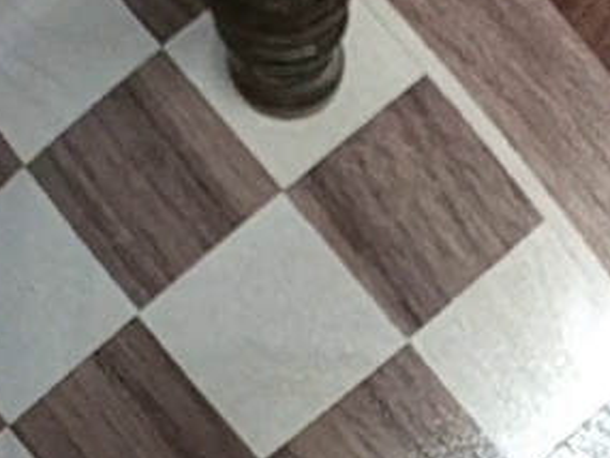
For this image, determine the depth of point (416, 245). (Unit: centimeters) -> 11.2 cm.
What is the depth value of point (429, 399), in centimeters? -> 11.1 cm.
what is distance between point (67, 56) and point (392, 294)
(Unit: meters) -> 0.065 m.
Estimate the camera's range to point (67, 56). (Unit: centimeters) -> 11.2 cm.
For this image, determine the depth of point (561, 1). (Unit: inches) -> 5.4 in.
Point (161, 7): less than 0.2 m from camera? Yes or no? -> Yes.
